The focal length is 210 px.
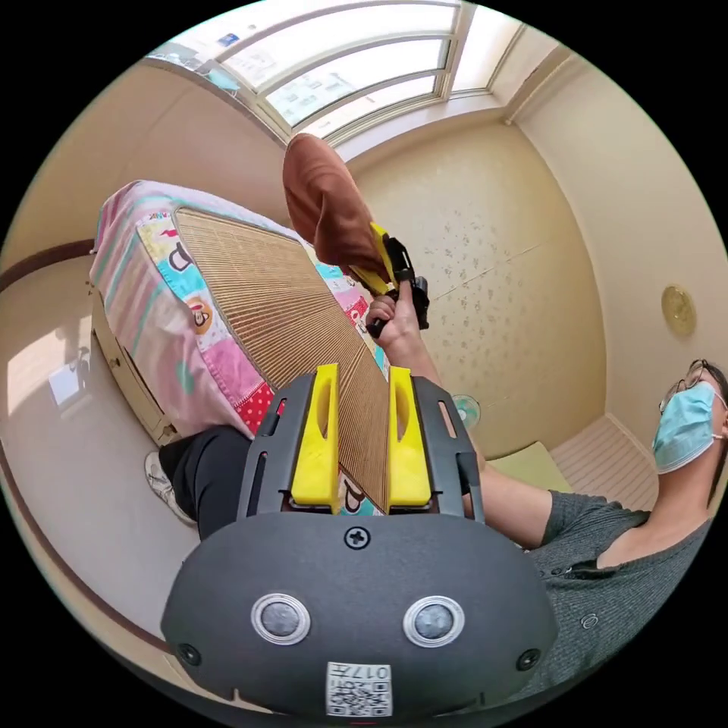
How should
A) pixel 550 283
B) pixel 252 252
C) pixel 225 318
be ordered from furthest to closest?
pixel 550 283 → pixel 252 252 → pixel 225 318

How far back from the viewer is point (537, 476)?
2073mm

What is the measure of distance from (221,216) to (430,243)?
1.91m

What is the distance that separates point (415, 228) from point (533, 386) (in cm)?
236.4

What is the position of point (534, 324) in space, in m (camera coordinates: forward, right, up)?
(1.982, 1.934, 0.543)

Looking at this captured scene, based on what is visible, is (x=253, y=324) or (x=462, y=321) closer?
(x=253, y=324)

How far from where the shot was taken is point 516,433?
2524 millimetres

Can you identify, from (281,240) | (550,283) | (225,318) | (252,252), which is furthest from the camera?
(550,283)

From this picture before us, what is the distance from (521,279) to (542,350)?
3.002 feet

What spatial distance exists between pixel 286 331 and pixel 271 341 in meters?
0.11

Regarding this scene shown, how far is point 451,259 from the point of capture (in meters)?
1.89

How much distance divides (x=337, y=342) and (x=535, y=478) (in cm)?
299.7

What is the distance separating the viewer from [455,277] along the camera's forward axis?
195.2cm

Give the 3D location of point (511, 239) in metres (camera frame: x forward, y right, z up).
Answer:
(1.670, 1.517, 1.393)

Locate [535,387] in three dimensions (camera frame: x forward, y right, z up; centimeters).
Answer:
(225.5, 219.3, -20.7)

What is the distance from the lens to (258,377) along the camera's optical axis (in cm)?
46.8

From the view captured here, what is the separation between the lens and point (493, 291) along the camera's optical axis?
193.6 cm

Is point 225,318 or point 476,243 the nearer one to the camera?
point 225,318

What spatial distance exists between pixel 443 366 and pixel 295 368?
6.562 feet

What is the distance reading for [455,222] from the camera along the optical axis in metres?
1.73

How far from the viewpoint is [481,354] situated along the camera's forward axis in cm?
221.1

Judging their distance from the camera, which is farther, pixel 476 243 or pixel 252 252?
pixel 476 243

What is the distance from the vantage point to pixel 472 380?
7.655 feet
